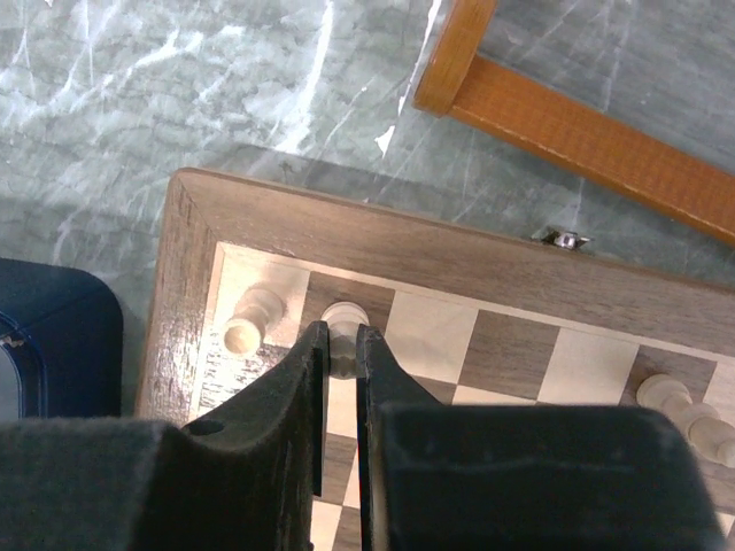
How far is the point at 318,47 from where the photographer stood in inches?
7.18

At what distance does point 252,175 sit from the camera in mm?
193

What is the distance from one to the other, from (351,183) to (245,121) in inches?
1.83

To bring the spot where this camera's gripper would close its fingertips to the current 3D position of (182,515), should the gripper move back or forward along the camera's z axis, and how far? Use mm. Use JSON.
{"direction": "back", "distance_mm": 113}

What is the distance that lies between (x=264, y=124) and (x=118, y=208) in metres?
0.067

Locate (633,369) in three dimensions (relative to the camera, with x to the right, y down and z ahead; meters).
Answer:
(0.098, 0.035, 0.184)

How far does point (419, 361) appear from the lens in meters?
0.183

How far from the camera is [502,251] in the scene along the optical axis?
0.571 feet

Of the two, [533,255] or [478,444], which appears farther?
[533,255]

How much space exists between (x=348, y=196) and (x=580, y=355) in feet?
0.345

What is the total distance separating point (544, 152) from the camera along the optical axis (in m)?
0.167

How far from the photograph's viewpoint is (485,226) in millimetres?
197

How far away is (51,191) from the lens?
194mm

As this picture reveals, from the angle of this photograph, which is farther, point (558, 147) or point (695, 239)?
point (695, 239)

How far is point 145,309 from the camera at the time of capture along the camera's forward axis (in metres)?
0.205

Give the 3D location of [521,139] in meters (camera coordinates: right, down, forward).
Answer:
(0.051, -0.045, 0.165)

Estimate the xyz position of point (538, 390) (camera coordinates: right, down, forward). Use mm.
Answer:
(64, 43, 186)

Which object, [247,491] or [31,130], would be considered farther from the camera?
[31,130]

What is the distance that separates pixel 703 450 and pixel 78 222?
23.5cm

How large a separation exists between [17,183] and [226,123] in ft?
0.285

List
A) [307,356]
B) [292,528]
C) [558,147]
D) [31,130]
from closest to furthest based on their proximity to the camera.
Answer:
[292,528] < [307,356] < [558,147] < [31,130]

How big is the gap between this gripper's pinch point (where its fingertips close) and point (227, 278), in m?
0.054

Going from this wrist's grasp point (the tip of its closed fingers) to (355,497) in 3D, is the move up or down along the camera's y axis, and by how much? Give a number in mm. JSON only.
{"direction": "down", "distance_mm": 69}

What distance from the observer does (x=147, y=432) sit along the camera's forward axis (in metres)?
0.034

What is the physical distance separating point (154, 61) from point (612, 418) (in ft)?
0.652

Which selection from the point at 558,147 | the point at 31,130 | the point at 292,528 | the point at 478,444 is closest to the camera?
the point at 478,444

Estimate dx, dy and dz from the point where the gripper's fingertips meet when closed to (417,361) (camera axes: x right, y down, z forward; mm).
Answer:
(24, 13, 34)
